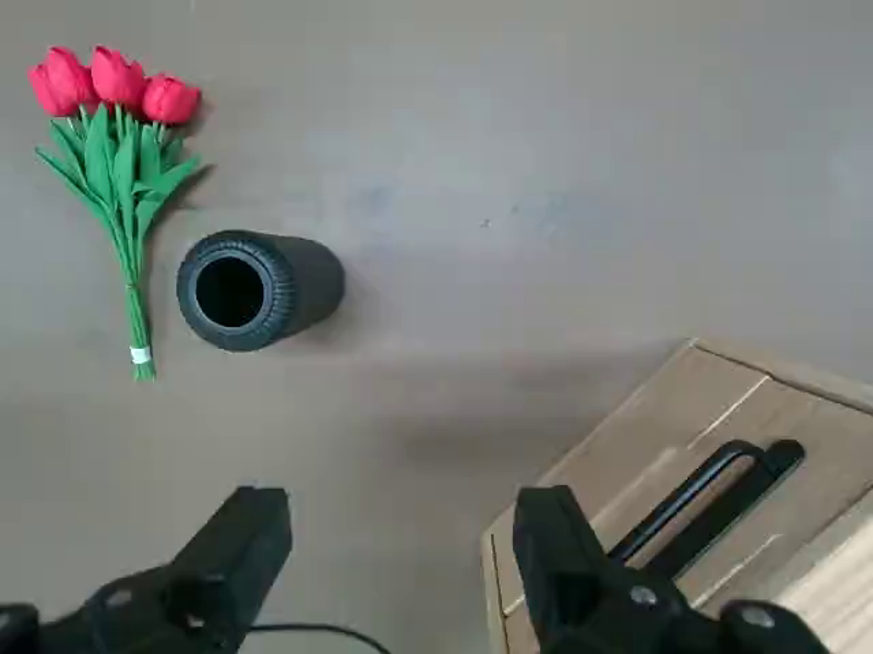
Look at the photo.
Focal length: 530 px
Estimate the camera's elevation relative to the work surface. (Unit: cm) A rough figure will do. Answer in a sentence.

The lens's height over the work surface is 59 cm.

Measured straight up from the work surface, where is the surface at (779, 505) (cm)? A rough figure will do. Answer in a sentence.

The surface at (779, 505) is 27 cm above the work surface.

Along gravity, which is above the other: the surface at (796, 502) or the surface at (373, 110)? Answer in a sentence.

Of the surface at (796, 502) and the surface at (373, 110), the surface at (796, 502) is higher.

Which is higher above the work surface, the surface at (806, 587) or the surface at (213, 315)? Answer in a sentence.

Of the surface at (806, 587) and the surface at (213, 315), the surface at (806, 587) is higher.

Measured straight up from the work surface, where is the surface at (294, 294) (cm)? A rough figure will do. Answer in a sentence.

Measured up from the work surface, the surface at (294, 294) is at 19 cm.

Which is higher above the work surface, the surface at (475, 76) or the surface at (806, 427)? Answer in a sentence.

The one that's higher is the surface at (806, 427).

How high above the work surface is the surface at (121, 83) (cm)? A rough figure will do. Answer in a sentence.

The surface at (121, 83) is 9 cm above the work surface.

